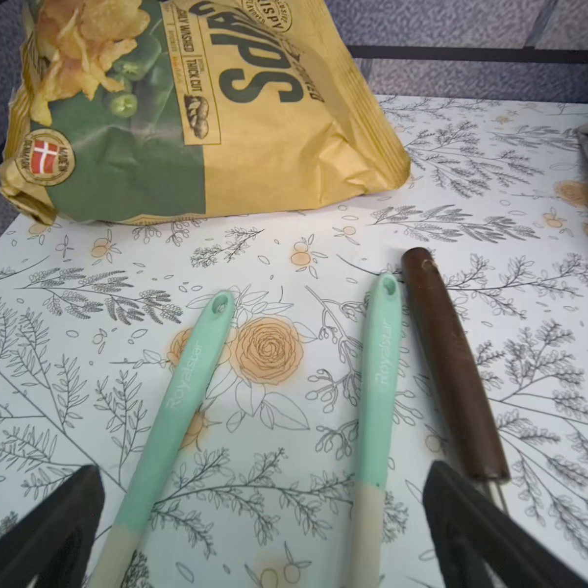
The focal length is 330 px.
The left-right offset of the wooden handle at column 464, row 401 with respect to the end effector is 9.0 centimeters right.
